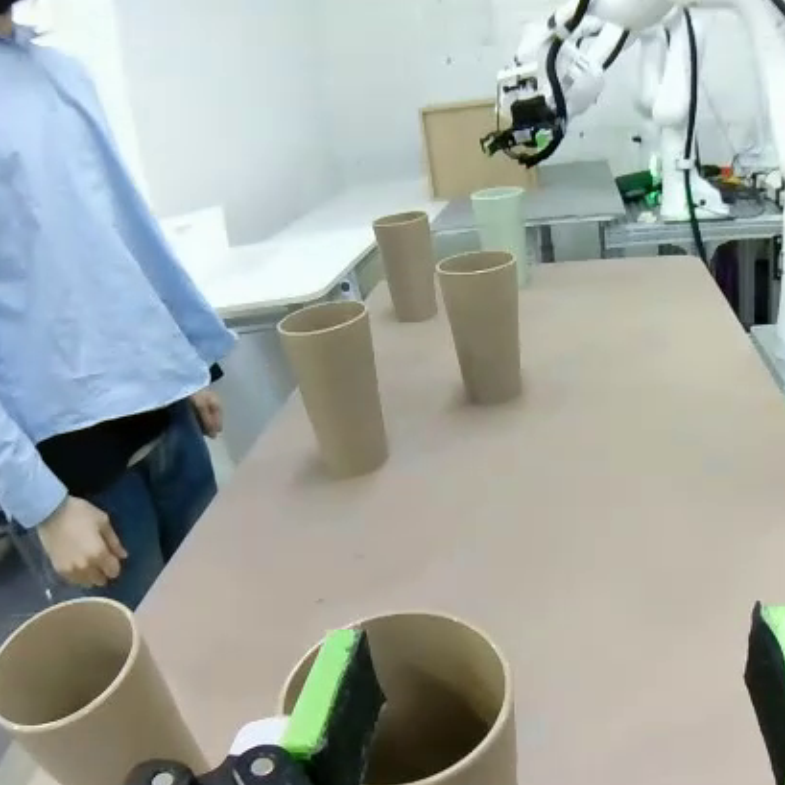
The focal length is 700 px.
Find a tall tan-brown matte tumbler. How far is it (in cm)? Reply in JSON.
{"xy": [327, 336], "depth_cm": 60.9}
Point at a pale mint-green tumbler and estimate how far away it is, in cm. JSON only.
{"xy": [498, 204], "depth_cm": 110.5}
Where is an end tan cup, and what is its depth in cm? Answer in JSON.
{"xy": [404, 233], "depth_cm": 99.7}
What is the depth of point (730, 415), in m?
0.701
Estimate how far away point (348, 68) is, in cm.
332.0
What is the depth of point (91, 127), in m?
0.755
